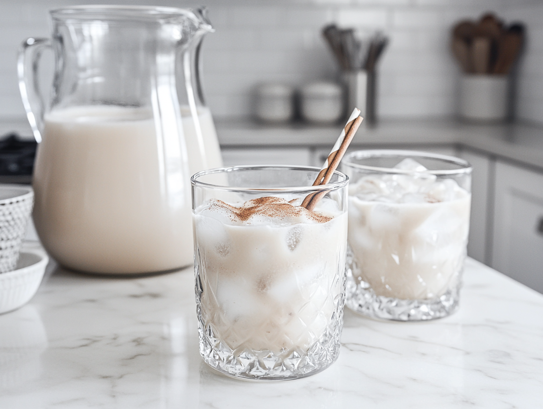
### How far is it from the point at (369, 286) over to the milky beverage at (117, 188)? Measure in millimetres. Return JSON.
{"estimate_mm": 232}

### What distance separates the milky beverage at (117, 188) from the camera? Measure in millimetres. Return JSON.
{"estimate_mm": 777}

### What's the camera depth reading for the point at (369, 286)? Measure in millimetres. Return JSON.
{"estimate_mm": 729}

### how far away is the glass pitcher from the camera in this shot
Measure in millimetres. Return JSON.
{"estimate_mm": 776}

